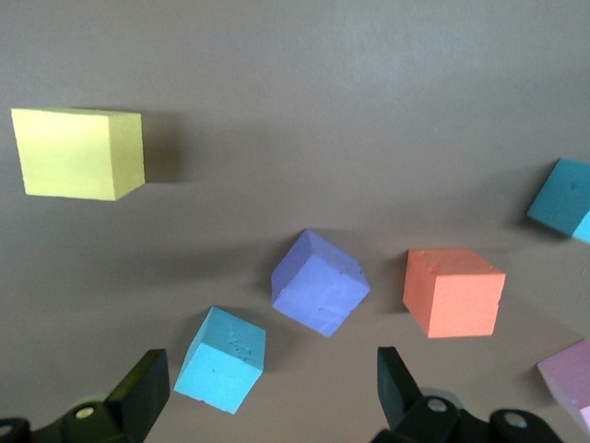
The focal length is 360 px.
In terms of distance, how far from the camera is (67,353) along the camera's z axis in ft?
1.193

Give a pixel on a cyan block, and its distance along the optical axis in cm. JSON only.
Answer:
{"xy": [221, 358], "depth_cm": 30.9}

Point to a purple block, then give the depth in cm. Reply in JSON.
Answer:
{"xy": [319, 281], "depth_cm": 29.0}

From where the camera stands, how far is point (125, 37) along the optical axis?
0.278 meters

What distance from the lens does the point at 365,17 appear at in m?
0.281

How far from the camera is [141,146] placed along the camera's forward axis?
30.4cm

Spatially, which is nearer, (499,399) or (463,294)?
(463,294)

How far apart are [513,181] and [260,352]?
286 millimetres

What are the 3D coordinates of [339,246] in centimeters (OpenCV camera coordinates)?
(4.1, 2.3, 34.4)

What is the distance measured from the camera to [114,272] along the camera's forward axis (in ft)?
1.115

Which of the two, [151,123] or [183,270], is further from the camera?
[183,270]

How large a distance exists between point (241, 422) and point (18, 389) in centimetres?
23.8

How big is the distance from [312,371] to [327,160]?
230 millimetres

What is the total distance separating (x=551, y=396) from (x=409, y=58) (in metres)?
0.416

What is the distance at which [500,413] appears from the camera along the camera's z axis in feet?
0.328

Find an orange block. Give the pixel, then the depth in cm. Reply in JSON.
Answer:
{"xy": [454, 291], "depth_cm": 29.7}

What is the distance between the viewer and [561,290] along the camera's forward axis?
0.371 m

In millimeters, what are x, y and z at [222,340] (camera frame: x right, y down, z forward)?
(-67, 106, 322)

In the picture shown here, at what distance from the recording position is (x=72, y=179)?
25.5cm

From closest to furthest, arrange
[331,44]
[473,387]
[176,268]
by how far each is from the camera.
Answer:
1. [331,44]
2. [176,268]
3. [473,387]
